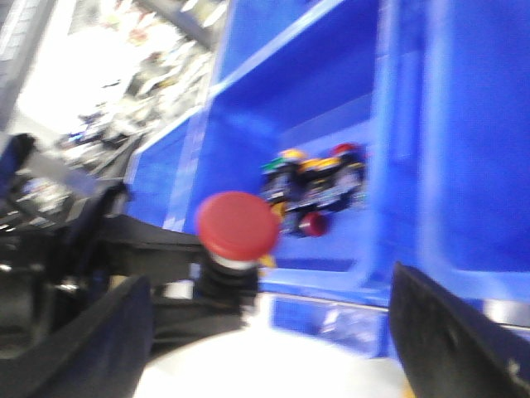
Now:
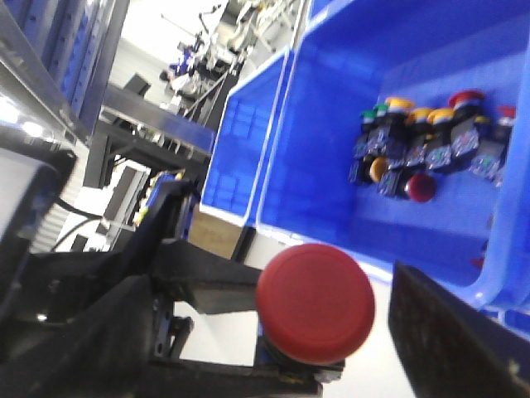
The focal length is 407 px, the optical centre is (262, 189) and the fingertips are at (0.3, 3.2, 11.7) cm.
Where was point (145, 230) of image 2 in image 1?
[88, 212]
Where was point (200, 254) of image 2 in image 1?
[140, 225]
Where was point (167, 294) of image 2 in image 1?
[108, 264]
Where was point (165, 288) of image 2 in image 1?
[108, 254]
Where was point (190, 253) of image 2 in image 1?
[130, 224]
